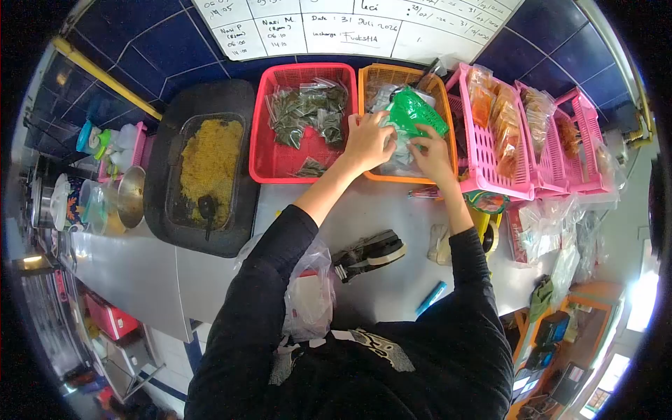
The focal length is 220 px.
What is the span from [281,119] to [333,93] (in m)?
0.15

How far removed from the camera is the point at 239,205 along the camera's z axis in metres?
0.46

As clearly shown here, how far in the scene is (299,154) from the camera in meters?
0.51

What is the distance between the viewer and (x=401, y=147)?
0.43m

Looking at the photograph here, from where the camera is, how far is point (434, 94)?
1.521 ft

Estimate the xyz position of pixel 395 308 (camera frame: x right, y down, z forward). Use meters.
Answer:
(0.148, 0.255, 0.495)

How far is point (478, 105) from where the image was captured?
365mm

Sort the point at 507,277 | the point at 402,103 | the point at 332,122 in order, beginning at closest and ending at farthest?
the point at 402,103, the point at 332,122, the point at 507,277

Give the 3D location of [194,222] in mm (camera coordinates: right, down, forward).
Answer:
(-352, 34, 448)

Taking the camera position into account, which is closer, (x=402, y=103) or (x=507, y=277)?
(x=402, y=103)

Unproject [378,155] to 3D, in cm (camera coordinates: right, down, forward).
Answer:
(7.1, -9.3, 36.3)

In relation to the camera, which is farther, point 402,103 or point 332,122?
point 332,122

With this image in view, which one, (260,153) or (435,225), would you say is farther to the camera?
(435,225)

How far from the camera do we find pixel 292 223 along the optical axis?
30.6 cm

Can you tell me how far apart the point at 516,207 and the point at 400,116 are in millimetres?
475

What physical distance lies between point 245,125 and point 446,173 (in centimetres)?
44.2

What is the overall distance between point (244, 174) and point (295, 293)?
0.28 metres

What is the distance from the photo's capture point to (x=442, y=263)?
1.605ft

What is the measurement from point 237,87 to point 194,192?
279 millimetres

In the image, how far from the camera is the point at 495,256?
550 millimetres

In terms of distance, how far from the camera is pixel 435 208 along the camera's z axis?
1.692 feet

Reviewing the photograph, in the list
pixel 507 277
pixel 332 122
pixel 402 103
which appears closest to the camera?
pixel 402 103

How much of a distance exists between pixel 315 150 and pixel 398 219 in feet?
0.89
